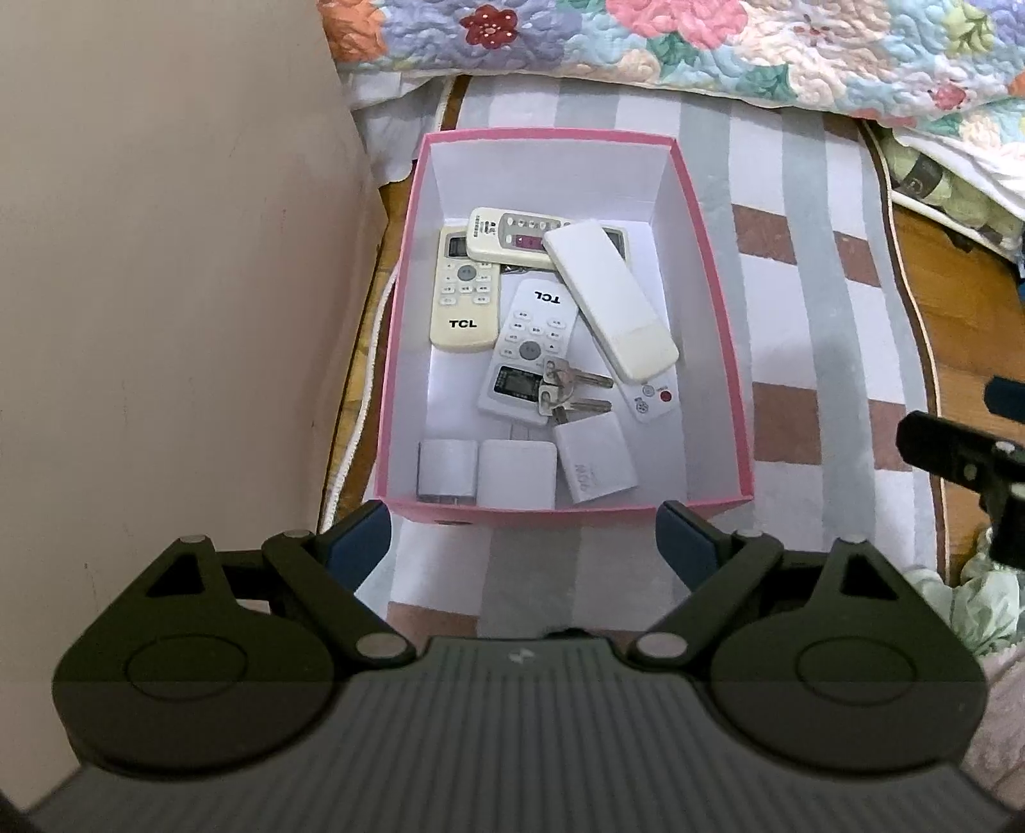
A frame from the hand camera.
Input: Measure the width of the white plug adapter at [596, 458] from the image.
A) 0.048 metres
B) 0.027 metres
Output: A)
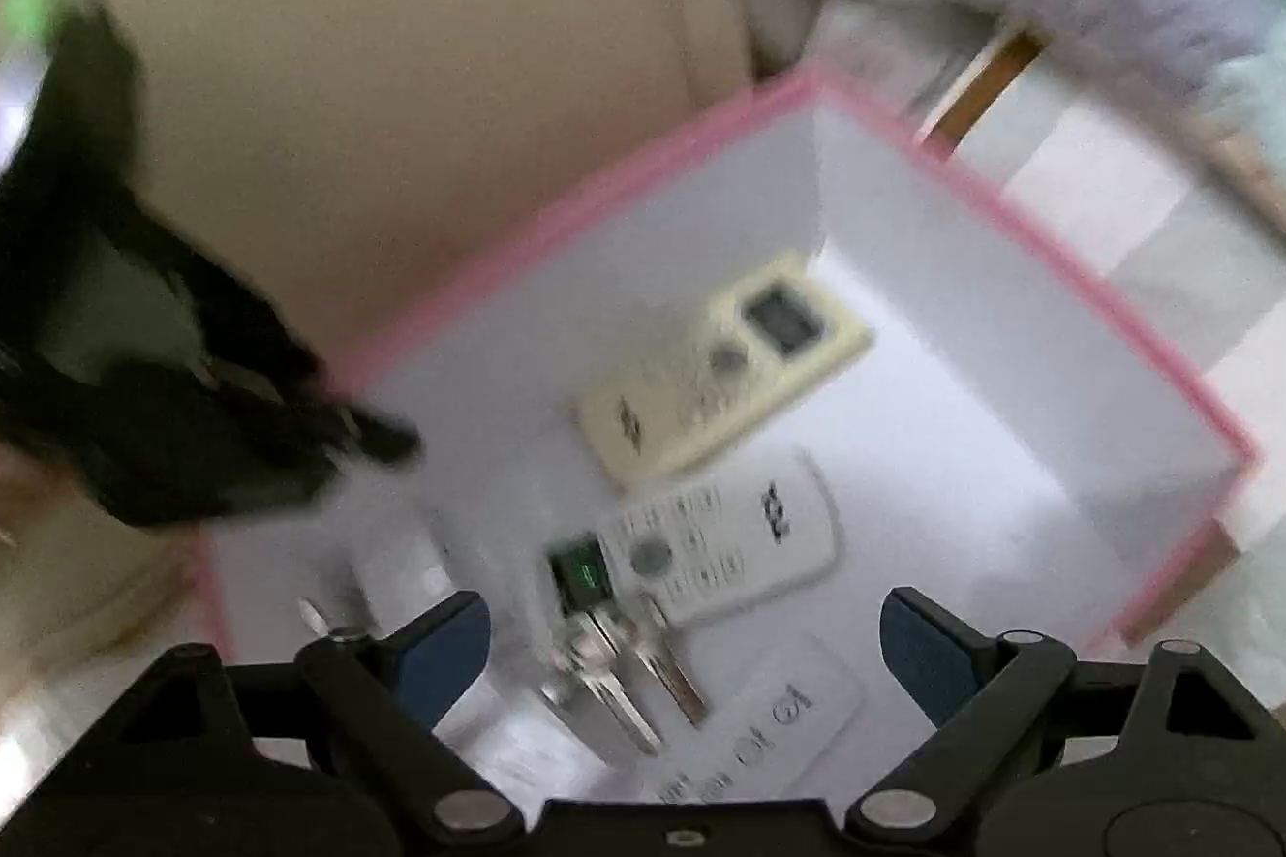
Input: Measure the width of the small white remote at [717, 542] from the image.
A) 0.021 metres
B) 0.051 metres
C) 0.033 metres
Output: B)
